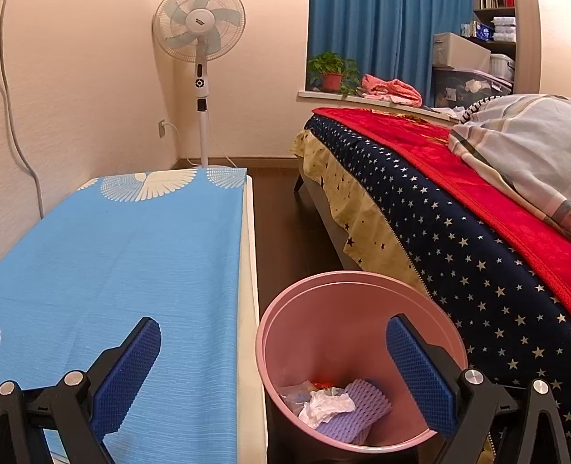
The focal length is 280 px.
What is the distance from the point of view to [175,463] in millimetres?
147

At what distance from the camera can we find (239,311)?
298mm

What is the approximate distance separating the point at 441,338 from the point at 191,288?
32.8 centimetres

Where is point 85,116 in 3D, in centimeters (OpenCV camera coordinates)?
(-54.7, -32.8, 57.7)

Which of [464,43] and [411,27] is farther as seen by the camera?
[411,27]

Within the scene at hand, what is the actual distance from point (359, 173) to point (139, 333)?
1.870ft

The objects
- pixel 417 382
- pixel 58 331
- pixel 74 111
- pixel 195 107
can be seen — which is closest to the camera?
pixel 417 382

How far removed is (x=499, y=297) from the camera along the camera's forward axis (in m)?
0.221

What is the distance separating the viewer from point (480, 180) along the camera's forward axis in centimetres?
36.2

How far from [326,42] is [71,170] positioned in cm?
210.3

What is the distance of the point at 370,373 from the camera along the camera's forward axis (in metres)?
0.407

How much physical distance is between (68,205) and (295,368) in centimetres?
59.3

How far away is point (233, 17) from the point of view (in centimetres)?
101.3

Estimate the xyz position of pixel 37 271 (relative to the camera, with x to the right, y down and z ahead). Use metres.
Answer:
(-0.391, 0.058, 0.309)

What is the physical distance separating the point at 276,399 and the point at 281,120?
160.8cm

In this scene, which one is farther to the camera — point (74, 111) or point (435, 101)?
point (435, 101)

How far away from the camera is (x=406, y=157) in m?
0.459

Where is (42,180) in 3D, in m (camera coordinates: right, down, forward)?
(-0.527, -0.121, 0.431)

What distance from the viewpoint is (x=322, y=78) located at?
1702 millimetres

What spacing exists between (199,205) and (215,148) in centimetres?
121.1

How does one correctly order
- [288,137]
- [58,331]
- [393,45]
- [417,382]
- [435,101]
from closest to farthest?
[417,382] < [58,331] < [288,137] < [393,45] < [435,101]

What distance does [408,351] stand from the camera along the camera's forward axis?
0.292ft
